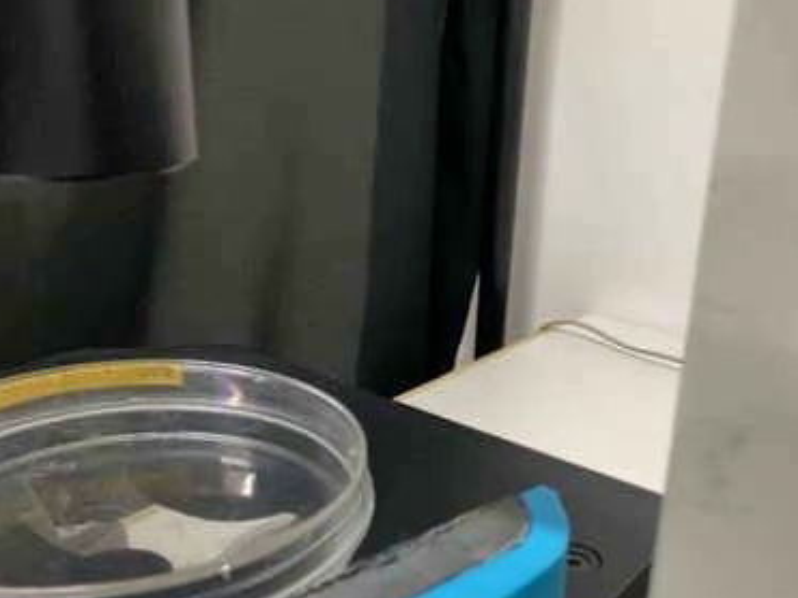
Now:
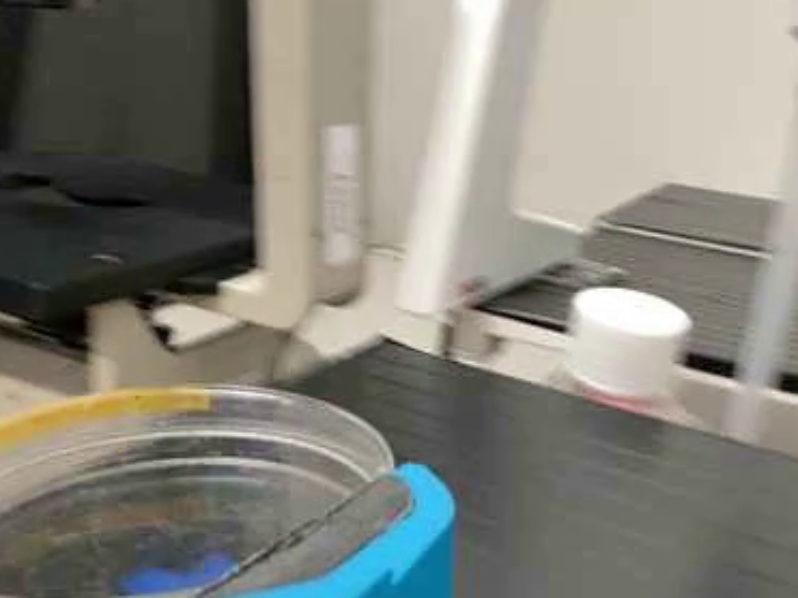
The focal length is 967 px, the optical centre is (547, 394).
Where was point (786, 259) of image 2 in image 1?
out of view
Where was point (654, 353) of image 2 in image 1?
out of view
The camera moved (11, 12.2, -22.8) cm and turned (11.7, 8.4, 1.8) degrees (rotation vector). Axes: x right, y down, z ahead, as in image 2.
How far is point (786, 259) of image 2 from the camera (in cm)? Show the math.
Same point in image 1: out of view, so can't triangulate
Depth: about 34.1 cm
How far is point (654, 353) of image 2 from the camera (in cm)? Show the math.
Same point in image 1: out of view, so can't triangulate
Depth: about 33.1 cm
